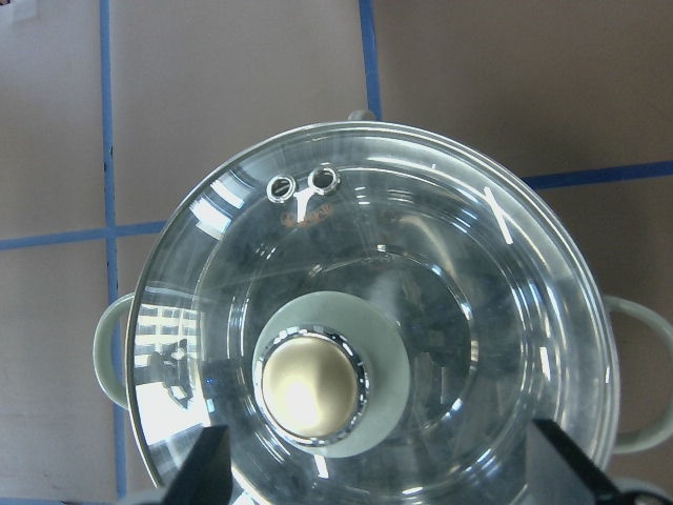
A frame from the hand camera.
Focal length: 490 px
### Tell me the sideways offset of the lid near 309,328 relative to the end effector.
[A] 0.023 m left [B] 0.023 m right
[A]

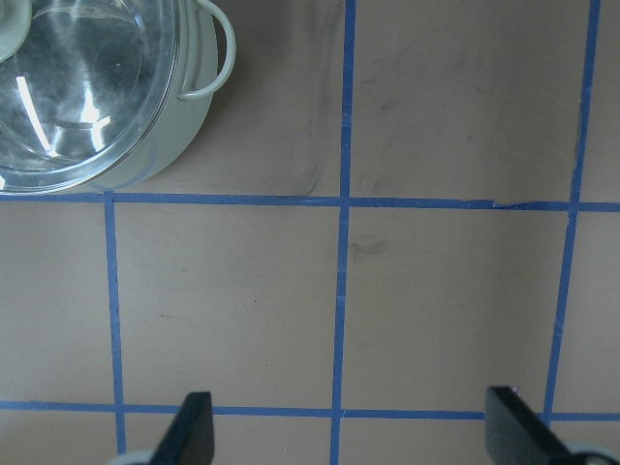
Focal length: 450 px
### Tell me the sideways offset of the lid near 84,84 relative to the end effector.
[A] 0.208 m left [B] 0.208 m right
[A]

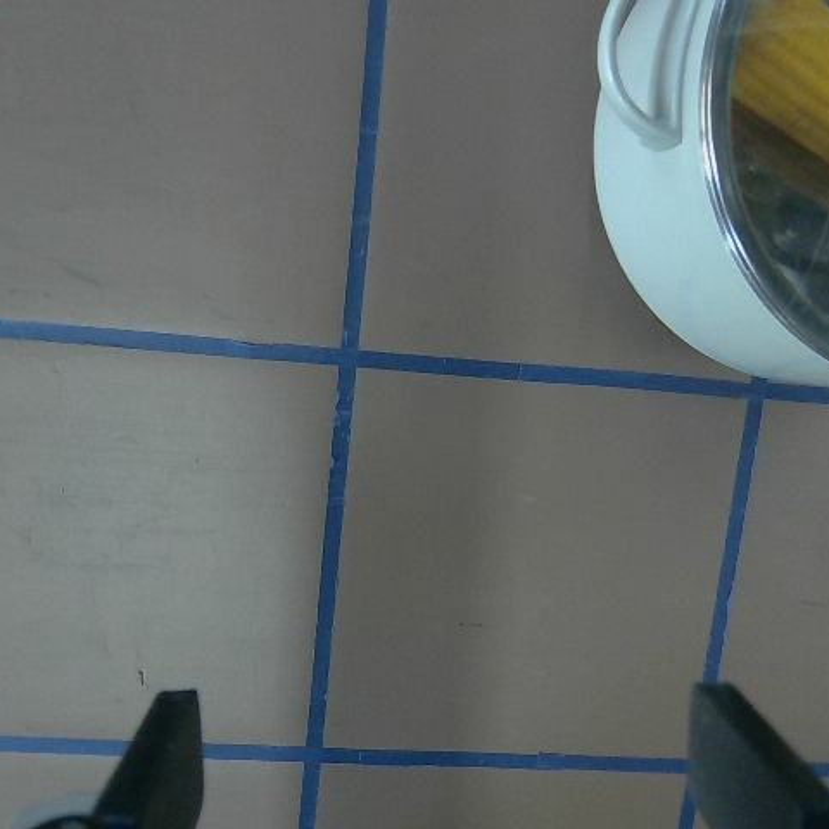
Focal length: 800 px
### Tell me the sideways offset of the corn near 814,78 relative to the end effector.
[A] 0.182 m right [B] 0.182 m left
[A]

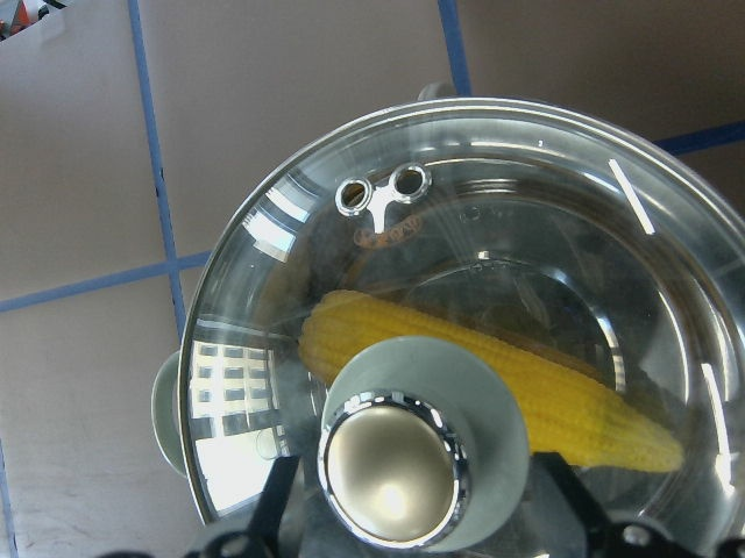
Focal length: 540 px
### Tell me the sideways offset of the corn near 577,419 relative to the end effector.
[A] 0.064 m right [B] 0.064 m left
[A]

